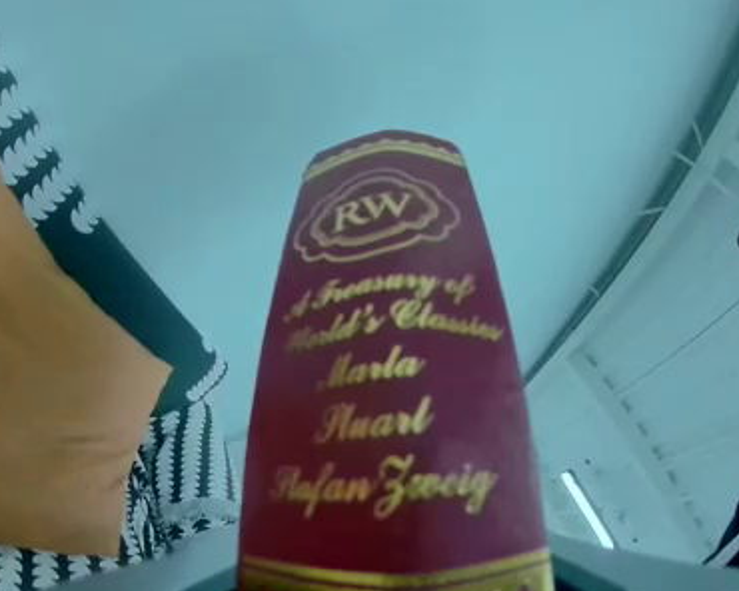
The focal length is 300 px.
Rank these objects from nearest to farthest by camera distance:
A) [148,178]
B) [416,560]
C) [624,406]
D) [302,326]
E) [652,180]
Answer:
[416,560] → [302,326] → [148,178] → [652,180] → [624,406]

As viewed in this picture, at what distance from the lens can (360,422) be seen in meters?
0.077

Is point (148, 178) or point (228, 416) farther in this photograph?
point (228, 416)

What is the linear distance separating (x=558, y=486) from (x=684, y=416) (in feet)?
5.964

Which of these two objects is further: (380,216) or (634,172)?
(634,172)

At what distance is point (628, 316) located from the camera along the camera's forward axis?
1.572m

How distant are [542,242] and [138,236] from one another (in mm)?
1179

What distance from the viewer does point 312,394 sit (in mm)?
88

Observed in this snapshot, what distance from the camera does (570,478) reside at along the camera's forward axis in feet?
6.631

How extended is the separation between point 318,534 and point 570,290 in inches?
71.18

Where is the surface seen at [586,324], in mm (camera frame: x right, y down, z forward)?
(1445, 127, 1740)

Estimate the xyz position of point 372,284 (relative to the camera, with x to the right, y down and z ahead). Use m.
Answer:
(0.001, -0.004, 0.101)

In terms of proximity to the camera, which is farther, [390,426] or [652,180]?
[652,180]

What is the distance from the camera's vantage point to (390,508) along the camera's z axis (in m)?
0.062

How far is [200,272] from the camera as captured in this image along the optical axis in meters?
0.561

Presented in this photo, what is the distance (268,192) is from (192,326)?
31.7 cm

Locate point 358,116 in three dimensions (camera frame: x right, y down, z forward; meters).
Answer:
(-0.023, -0.313, 0.520)

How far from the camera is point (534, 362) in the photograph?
221.8 centimetres

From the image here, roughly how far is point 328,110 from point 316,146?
62mm

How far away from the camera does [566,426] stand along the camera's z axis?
2.226 m

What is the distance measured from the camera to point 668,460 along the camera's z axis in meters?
1.306

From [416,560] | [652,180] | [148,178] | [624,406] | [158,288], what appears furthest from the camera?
[624,406]

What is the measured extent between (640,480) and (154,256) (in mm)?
3015
